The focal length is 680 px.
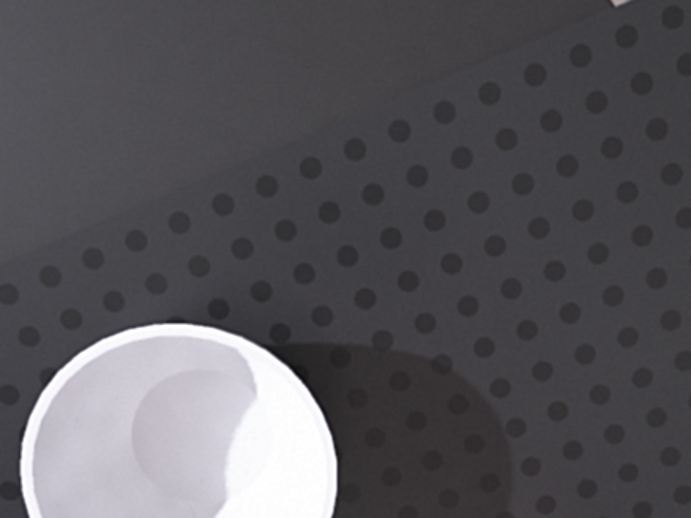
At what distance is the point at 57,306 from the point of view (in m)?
0.231

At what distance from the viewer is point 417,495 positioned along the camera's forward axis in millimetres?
238

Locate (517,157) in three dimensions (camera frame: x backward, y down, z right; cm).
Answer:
(-22.4, -3.3, 5.7)

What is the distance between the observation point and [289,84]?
0.729ft

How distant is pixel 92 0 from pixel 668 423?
23.8 cm

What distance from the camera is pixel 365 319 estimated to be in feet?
0.756

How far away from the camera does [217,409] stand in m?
0.231

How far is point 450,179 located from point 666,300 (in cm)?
8.5

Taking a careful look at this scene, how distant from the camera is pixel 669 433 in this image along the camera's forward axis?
0.235m

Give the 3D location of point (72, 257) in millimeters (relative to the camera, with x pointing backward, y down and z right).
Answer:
(-229, 0, -91)

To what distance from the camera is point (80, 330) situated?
232mm

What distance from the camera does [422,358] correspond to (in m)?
0.232
